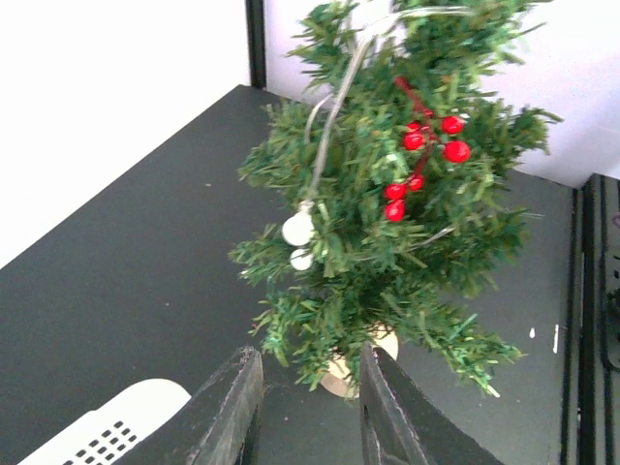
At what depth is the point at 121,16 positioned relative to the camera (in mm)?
530

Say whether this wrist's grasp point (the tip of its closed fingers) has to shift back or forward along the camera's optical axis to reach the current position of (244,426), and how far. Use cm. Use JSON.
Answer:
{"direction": "back", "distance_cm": 2.2}

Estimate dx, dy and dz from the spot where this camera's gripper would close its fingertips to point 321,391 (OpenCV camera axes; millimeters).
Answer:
(10, 144, 334)

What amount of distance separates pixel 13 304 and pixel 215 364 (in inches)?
10.86

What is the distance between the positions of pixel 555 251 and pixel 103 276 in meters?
0.665

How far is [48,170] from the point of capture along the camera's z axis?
0.522m

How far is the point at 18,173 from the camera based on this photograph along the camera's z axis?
1.591 feet

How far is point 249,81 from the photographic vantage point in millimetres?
894

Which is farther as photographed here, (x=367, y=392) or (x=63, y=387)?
(x=63, y=387)

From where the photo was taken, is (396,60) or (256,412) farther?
(396,60)

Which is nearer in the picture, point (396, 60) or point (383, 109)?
point (383, 109)

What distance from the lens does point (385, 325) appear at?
0.254 metres

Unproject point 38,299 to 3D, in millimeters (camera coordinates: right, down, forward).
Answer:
(-351, 83, 483)

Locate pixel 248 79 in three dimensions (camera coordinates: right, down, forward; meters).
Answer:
(-0.148, -0.365, 0.891)

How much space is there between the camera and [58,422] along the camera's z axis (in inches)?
15.47

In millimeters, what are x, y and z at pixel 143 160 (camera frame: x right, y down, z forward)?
(-298, -133, 673)

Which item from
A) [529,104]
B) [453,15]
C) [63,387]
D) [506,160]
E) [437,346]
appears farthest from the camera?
[529,104]

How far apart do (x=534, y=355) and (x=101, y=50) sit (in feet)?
2.303

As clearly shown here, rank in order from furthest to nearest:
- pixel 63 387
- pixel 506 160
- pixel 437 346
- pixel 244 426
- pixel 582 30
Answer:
pixel 582 30, pixel 63 387, pixel 437 346, pixel 506 160, pixel 244 426

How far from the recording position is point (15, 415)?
1.300 ft

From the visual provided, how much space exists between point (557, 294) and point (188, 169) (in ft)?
2.007

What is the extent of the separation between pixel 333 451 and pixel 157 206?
0.434 m

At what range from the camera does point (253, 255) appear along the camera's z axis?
0.929ft

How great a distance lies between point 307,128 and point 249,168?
0.081 meters

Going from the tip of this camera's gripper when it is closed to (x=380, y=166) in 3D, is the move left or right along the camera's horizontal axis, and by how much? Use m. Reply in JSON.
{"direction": "right", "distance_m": 0.028}

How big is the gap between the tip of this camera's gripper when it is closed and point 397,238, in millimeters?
105

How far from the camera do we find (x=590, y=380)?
0.457m
